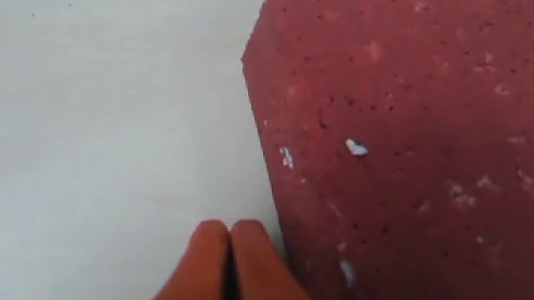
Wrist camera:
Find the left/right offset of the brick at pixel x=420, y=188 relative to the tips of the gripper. Right 3.9 centimeters
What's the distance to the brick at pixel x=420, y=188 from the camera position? Roughly 11.0 centimeters
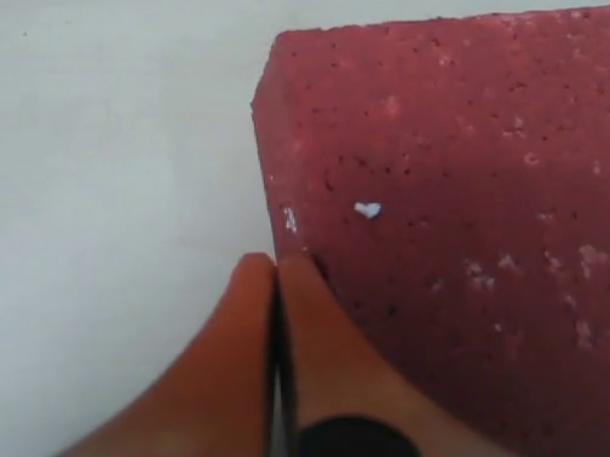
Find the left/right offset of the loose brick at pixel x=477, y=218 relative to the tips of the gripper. Right 3.8 centimeters
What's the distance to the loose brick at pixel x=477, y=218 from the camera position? Roughly 11.4 centimeters
